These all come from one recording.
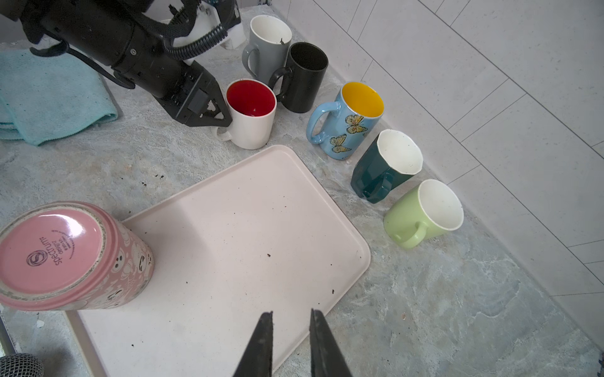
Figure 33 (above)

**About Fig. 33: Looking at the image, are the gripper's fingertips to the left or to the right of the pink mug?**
Right

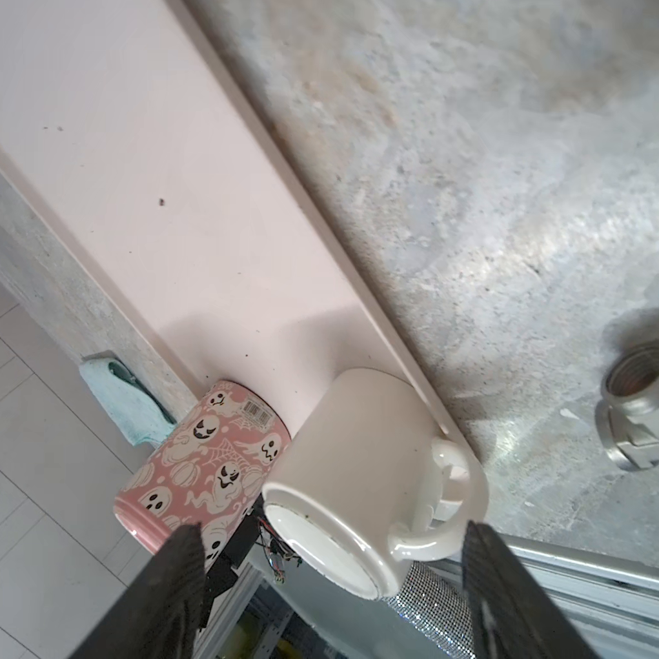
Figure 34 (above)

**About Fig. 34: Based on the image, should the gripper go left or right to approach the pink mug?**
Left

